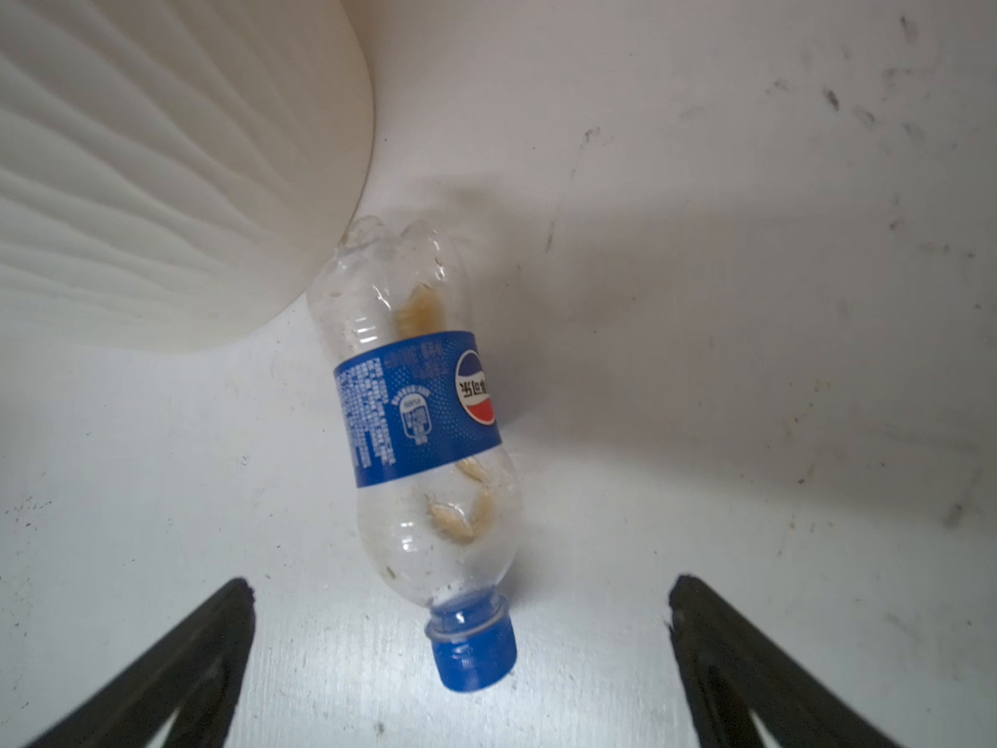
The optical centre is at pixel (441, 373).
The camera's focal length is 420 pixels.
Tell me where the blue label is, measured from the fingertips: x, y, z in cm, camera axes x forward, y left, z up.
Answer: (4.0, 1.4, 3.9)
